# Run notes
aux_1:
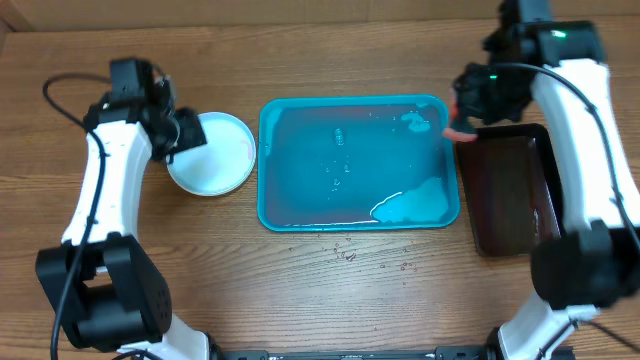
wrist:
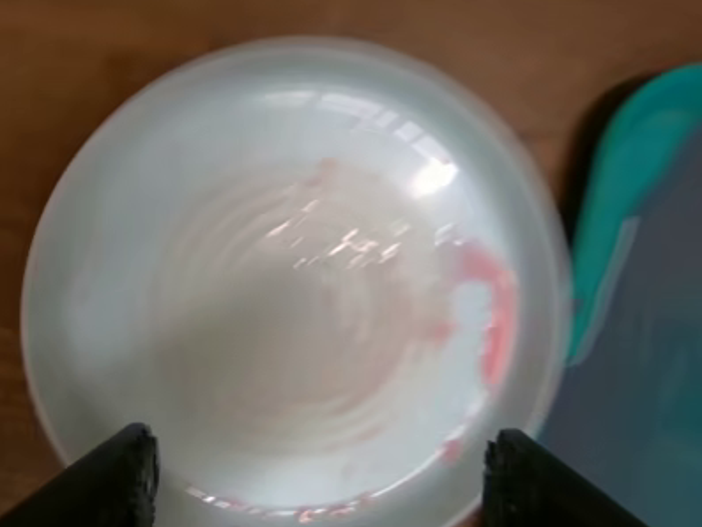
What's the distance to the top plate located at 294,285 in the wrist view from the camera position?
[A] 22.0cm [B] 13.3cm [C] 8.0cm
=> A
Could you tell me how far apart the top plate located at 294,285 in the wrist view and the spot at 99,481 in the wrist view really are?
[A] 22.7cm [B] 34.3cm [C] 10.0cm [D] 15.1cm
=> D
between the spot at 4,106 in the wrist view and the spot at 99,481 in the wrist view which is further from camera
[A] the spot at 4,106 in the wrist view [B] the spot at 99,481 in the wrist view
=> A
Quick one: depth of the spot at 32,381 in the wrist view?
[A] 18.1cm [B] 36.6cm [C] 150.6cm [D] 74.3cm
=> A
